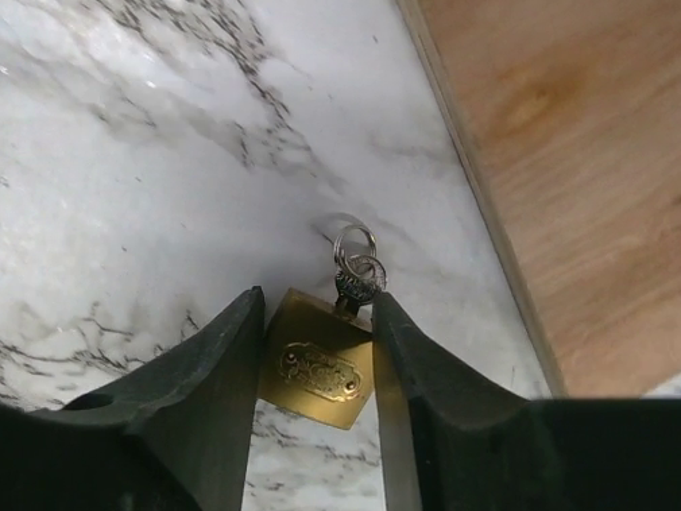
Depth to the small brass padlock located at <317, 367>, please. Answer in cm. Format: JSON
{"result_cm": 14.8}

